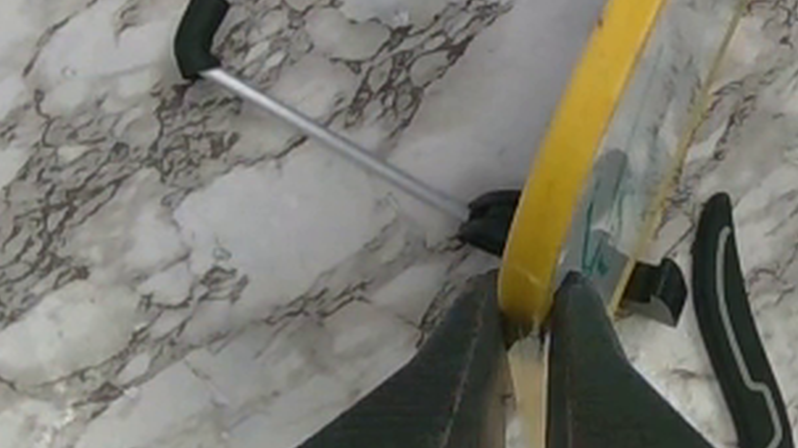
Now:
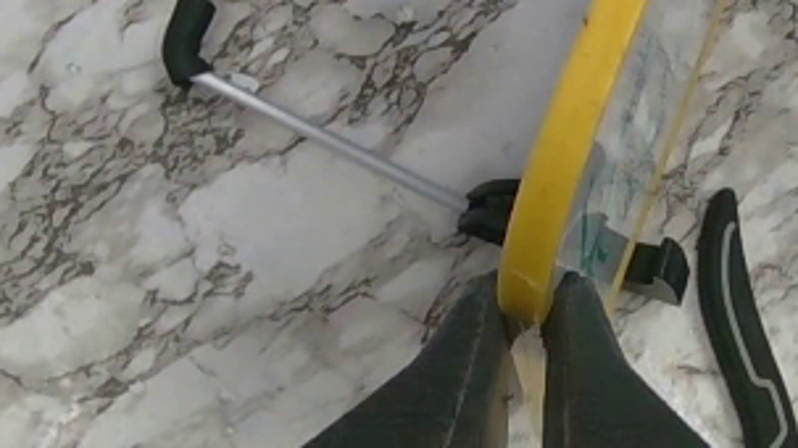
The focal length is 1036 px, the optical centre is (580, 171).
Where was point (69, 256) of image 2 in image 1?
[64, 260]
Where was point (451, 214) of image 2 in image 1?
[449, 221]
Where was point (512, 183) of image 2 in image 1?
[513, 194]
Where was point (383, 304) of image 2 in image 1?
[378, 308]
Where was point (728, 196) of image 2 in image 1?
[723, 200]
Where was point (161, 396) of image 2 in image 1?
[156, 400]
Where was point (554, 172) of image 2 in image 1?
[558, 179]
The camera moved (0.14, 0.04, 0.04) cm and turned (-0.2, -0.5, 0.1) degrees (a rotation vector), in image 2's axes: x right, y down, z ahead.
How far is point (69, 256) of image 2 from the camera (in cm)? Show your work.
Match in image 1: (64, 260)
Lens distortion: small
Corrected for the turn = (64, 260) rotated by (0.2, 0.5, -0.1) degrees = (76, 257)
Parallax in x = 76 − 69 = 7 px, too small to triangulate
Estimated depth ≈ 27.7 cm
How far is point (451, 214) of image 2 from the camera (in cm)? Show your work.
Match in image 1: (449, 221)
Lens distortion: small
Corrected for the turn = (449, 221) rotated by (0.2, 0.5, -0.1) degrees = (458, 218)
Parallax in x = 458 − 451 = 7 px, too small to triangulate
Estimated depth ≈ 31.8 cm
